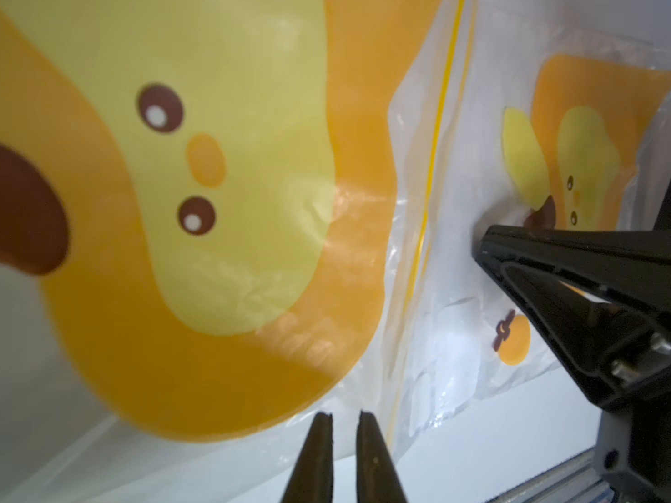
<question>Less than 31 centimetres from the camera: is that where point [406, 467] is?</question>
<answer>yes</answer>
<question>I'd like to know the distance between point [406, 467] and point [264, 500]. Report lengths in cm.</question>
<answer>From point [406, 467] to point [264, 500] it is 7.5 centimetres.</answer>
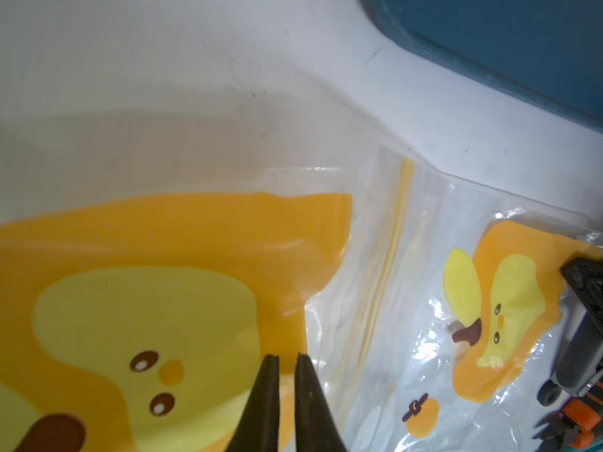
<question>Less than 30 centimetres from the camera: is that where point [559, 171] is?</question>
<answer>yes</answer>
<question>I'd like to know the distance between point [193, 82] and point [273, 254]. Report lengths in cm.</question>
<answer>From point [193, 82] to point [273, 254] it is 6.3 centimetres.</answer>
